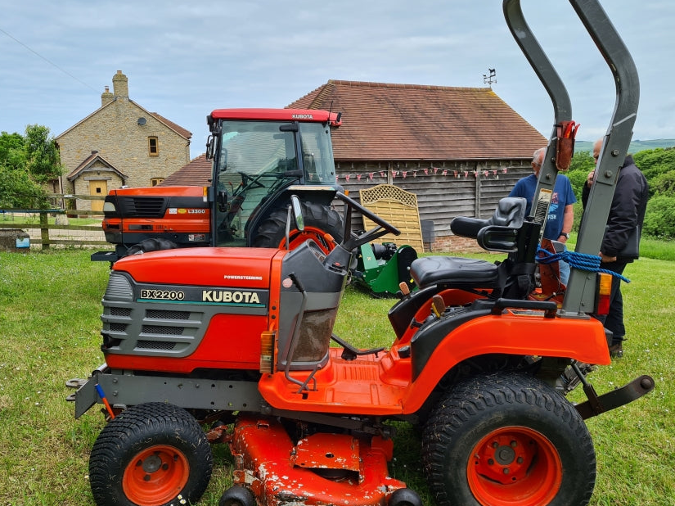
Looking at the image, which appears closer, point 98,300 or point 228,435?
point 228,435

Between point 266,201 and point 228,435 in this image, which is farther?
point 266,201

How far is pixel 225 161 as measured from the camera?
22.0ft

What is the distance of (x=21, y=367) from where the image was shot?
434cm

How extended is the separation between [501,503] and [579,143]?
1786mm

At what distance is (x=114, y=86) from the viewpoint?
32788mm

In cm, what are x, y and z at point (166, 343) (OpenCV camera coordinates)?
(-86, 45, 273)

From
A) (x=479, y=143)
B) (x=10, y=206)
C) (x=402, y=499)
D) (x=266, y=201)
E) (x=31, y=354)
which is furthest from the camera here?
(x=479, y=143)

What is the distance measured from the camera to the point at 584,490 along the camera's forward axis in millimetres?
2436

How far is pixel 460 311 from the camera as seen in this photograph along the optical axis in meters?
2.72

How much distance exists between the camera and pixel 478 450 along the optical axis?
257cm

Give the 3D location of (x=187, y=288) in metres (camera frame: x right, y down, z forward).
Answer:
(-0.74, 0.18, 2.71)

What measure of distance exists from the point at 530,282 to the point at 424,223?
11.7 metres

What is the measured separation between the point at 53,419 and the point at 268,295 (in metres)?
1.91

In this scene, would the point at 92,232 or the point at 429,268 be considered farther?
the point at 92,232

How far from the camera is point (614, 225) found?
13.6 ft

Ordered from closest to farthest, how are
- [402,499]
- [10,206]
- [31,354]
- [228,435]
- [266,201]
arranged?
[402,499], [228,435], [31,354], [266,201], [10,206]

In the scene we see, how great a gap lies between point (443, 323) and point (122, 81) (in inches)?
1369

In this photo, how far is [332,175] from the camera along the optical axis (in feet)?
23.8

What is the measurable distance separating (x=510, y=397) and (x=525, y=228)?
0.77m

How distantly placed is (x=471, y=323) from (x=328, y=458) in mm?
923

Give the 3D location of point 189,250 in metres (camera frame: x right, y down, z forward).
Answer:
(-0.79, -0.01, 2.93)

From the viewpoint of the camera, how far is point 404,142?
15.1m
